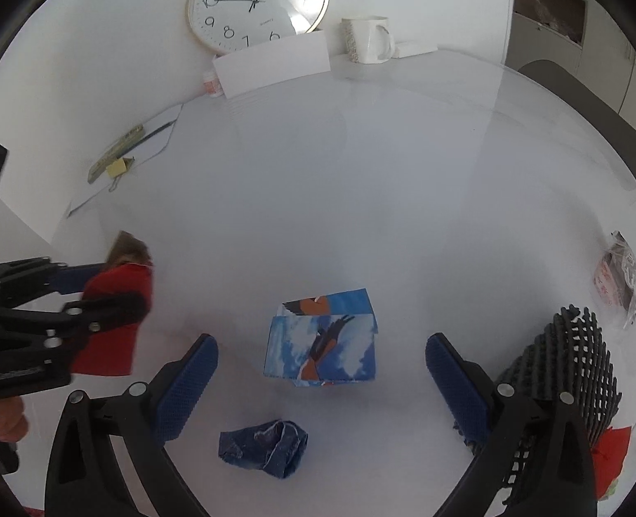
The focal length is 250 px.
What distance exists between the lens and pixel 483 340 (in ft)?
0.46

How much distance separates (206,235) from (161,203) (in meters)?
0.10

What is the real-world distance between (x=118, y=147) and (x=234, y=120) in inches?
11.72

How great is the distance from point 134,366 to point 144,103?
52.6cm

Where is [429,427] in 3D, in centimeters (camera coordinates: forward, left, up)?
(12.1, -6.9, -10.4)

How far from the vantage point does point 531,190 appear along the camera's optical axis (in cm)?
19.2

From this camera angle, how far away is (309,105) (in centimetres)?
30.5

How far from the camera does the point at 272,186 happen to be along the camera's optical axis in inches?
9.23

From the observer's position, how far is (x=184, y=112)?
38.7 centimetres

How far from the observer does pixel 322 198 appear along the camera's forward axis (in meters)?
0.22

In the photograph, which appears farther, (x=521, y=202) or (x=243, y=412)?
(x=521, y=202)

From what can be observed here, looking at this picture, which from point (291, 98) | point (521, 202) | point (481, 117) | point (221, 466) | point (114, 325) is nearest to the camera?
point (114, 325)

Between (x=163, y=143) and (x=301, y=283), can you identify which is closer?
(x=301, y=283)

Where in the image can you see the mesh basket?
[569, 365]

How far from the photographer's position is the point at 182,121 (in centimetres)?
36.5

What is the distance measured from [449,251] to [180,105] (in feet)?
1.80

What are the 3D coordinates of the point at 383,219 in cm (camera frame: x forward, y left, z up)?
(19.8, -5.2, 3.1)

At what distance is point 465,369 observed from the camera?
0.08 m
